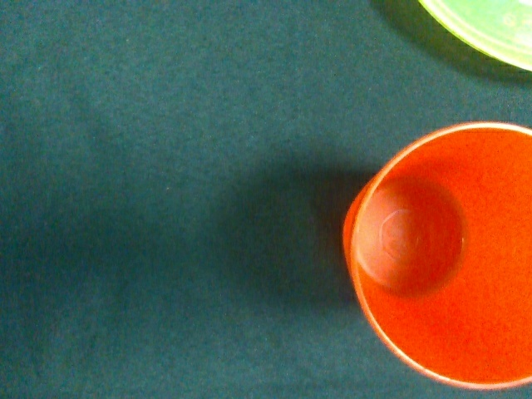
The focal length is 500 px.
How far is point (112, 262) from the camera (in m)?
0.230
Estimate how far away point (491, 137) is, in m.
0.153
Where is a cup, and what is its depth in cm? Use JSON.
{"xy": [445, 258], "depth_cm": 22.9}
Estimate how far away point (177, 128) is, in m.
0.231
